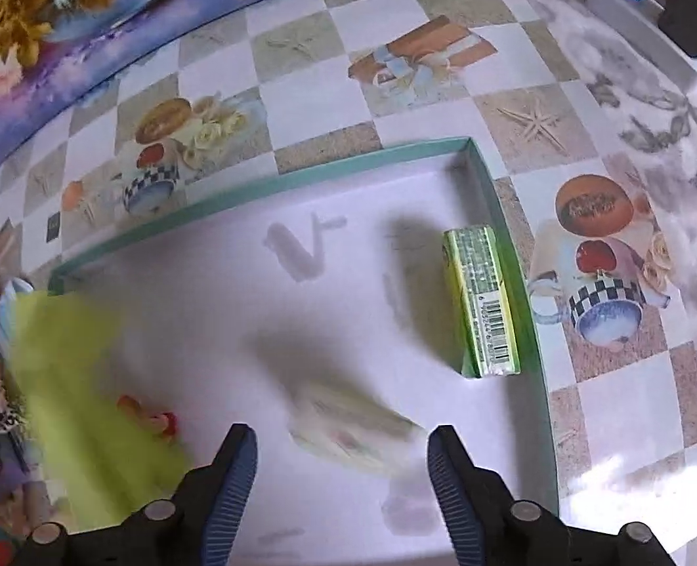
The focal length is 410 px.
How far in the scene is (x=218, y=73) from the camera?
0.919 ft

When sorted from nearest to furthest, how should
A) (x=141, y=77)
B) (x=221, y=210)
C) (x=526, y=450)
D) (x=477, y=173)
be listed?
(x=526, y=450) → (x=477, y=173) → (x=221, y=210) → (x=141, y=77)

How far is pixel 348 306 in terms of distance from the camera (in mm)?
219

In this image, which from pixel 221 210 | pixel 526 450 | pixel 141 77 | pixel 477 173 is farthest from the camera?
pixel 141 77

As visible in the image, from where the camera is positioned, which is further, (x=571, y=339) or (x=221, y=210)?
(x=221, y=210)

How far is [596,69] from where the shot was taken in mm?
224

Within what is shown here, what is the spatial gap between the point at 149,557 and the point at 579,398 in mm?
211

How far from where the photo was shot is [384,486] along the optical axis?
194 mm

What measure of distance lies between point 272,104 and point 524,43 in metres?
0.189

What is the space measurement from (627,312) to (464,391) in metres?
0.109

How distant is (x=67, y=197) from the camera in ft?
0.951

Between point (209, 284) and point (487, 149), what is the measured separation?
18.9cm

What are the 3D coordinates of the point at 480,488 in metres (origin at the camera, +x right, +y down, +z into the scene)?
(0.031, 0.047, 0.081)

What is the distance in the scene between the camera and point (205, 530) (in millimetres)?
67

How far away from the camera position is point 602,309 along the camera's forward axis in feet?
0.639

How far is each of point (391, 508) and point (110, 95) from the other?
1.350ft

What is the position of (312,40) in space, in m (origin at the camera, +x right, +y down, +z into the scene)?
(-0.026, -0.187, 0.268)

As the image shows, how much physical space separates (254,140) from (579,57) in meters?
0.245

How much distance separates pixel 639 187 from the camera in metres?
0.203

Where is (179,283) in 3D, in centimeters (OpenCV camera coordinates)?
(-10.8, -0.1, 24.2)

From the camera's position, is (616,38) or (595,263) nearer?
(595,263)

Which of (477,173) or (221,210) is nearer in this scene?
(477,173)

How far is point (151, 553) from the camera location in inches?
2.18
